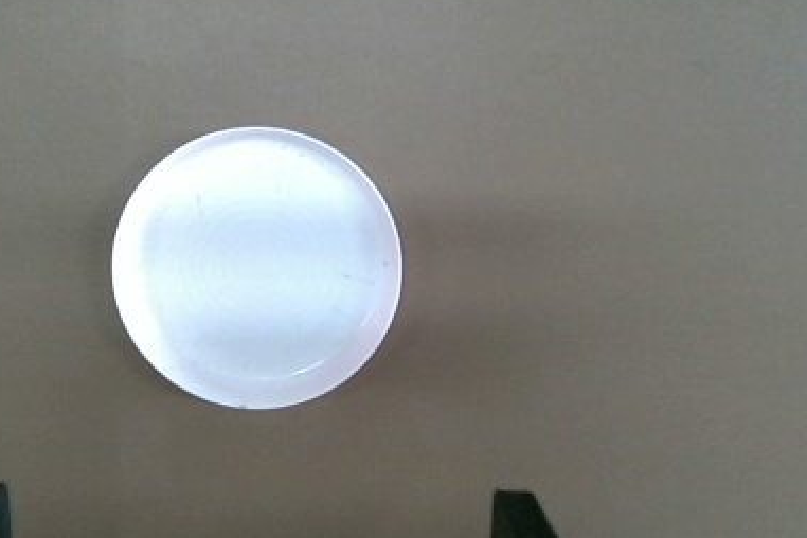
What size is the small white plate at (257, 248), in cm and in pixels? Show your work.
True size ~ 18.5 cm
Edge pixels: (113, 267), (401, 267)
Apparent size = 401 - 113 = 288 px
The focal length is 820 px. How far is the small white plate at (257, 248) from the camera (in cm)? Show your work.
Distance from the camera = focal length * true size / apparent size = 820 * 18.5 / 288 = 52.7 cm
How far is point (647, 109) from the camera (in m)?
0.532
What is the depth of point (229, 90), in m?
0.525
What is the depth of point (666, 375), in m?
0.561
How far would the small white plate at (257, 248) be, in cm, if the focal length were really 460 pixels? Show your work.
Distance from the camera = focal length * true size / apparent size = 460 * 18.5 / 288 = 29.5 cm
